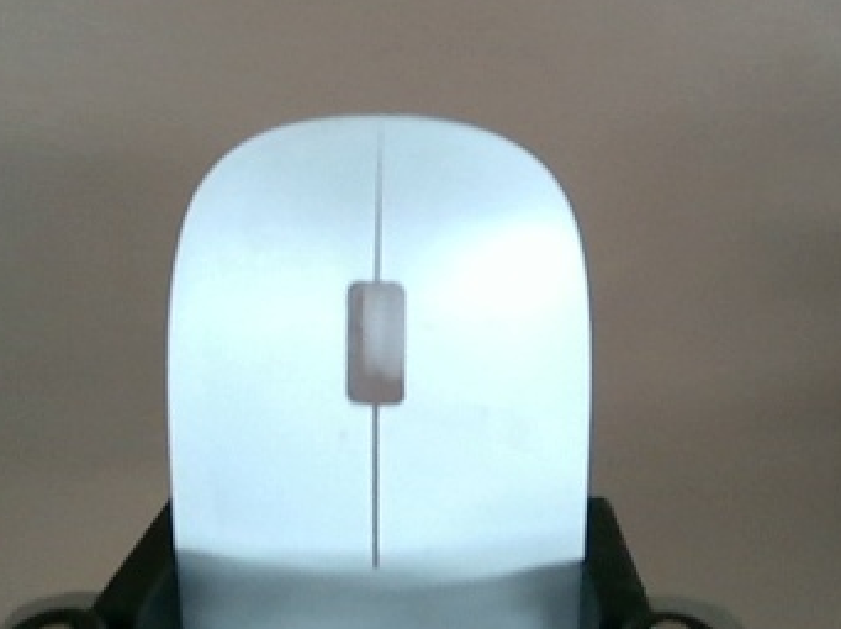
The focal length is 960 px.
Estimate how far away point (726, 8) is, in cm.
34.5
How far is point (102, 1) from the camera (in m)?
0.34
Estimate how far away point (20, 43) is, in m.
0.35
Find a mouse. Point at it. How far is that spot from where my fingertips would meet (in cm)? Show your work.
Where the fingertips would meet: at (386, 574), depth ≈ 16.4 cm
Mouse: at (381, 363), depth ≈ 12.8 cm
Forward = object depth − fingertip depth = 12.8 − 16.4 = -3.6 cm
Right of the fingertips ≈ 0.2 cm
Down from the fingertips ≈ -4.2 cm
Straight-line distance = √(forward² + right² + down²) = √((-3.6)² + 0.2² + (-4.2)²) = 5.5 cm
